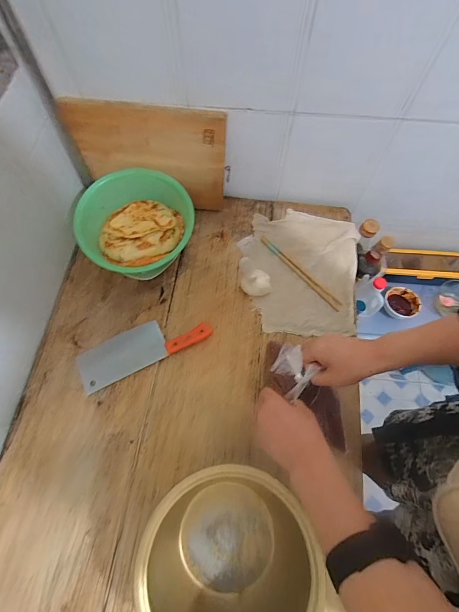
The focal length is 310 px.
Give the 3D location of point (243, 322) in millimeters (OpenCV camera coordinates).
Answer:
(29, 35, 651)

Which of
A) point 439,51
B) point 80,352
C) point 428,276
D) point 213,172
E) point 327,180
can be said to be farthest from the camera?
point 428,276

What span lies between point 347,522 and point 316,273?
1.639ft

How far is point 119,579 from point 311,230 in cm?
75.6

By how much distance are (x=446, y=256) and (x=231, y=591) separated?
0.95 metres

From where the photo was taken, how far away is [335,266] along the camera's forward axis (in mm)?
715

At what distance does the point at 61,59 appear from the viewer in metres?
0.53

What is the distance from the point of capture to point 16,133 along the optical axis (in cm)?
50.2

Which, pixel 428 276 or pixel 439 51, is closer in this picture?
pixel 439 51

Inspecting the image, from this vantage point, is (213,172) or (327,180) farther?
(327,180)

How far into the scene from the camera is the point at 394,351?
15.85 inches

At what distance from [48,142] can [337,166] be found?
59.7 centimetres

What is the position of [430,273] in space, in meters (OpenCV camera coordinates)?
(0.570, -0.092, 0.881)

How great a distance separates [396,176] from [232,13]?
0.49 metres

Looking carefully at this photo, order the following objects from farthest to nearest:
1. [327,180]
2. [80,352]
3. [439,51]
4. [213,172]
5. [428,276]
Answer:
[428,276] → [327,180] → [213,172] → [80,352] → [439,51]

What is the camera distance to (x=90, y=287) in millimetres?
670

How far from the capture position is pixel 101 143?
0.64 meters

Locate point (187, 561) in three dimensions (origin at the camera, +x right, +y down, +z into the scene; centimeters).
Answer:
(-6.6, 40.2, 49.0)

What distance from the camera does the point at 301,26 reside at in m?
0.48

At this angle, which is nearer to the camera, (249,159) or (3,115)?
(3,115)

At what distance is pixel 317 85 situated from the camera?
54.5cm

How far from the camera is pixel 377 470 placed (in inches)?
28.28

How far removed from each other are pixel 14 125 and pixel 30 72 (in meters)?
0.09
